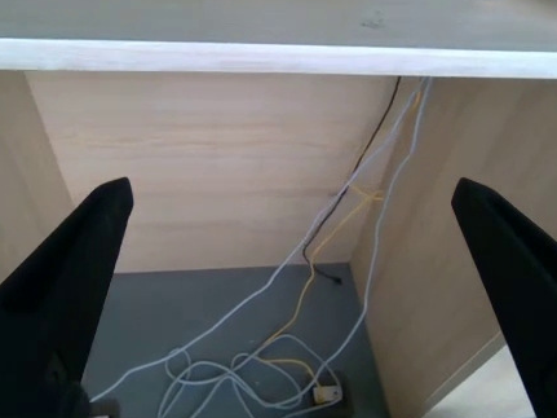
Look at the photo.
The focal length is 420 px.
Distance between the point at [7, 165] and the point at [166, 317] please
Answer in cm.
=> 63.7 cm
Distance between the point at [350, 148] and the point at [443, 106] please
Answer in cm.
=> 23.9 cm
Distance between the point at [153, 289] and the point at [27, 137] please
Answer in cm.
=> 59.7 cm
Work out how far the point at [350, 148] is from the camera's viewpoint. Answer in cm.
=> 100.9 cm
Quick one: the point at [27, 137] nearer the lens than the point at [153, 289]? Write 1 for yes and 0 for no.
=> 1
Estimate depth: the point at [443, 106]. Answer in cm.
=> 82.3 cm
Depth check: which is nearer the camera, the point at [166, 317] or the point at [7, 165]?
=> the point at [7, 165]
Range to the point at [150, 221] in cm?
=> 110.6 cm
